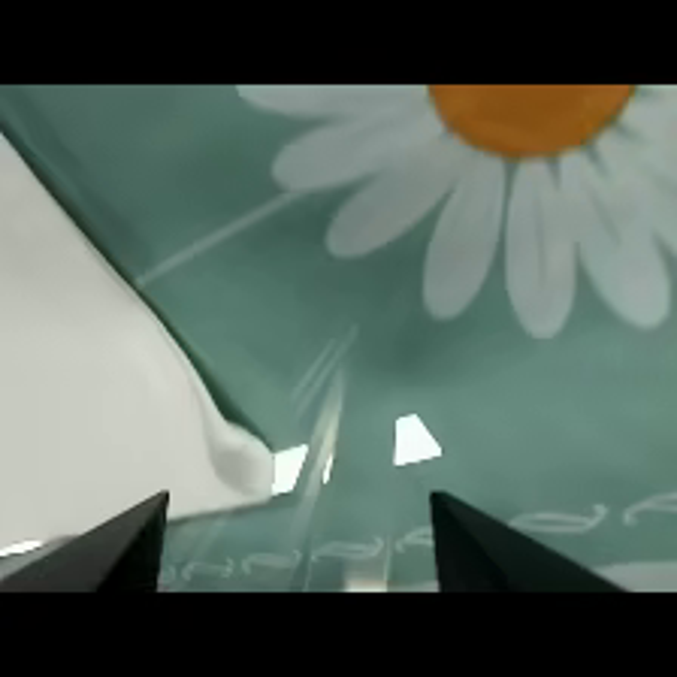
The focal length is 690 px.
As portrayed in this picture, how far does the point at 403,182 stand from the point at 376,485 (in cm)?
11.0

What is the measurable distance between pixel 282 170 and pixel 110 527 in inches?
3.87

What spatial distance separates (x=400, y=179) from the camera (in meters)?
0.17

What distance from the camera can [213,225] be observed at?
19.5cm

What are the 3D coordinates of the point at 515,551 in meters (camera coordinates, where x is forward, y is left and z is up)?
(0.151, -0.048, -0.038)

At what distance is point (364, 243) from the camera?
182mm

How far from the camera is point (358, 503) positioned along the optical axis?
0.813ft

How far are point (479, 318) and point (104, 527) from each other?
10.9cm

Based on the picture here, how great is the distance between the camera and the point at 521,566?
0.14 metres

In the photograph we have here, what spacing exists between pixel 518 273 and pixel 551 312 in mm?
14

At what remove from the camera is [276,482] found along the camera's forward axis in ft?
0.85

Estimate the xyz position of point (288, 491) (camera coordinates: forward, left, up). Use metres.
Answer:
(0.258, 0.002, -0.043)

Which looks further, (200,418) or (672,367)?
(200,418)

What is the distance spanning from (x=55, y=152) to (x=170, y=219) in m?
0.04

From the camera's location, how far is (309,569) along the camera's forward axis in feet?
0.94

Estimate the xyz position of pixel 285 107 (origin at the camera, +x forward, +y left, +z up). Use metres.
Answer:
(0.167, 0.002, 0.065)

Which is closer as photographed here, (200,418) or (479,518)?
(479,518)

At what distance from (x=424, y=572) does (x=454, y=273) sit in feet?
0.42

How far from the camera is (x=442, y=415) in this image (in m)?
0.21

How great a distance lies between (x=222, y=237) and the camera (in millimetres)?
197
